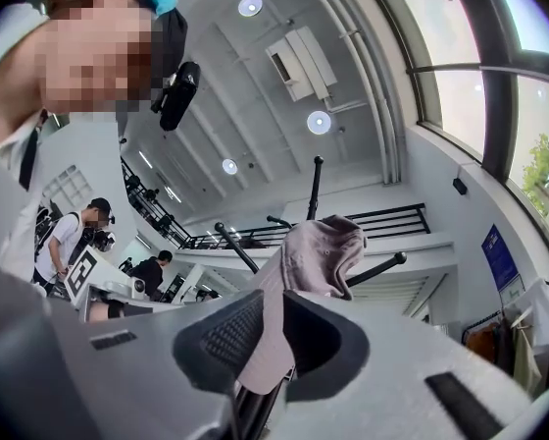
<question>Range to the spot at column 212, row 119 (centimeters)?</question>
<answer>Its depth is about 437.8cm.</answer>
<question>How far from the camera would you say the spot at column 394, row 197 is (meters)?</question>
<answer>About 2.566m.</answer>
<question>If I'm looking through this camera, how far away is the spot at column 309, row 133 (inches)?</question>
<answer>It's roughly 149.3in from the lens.</answer>
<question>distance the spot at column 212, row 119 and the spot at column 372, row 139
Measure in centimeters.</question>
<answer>The distance is about 508.2cm.</answer>
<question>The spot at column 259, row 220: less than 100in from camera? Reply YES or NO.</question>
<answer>NO</answer>
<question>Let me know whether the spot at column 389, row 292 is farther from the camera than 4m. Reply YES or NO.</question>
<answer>NO</answer>
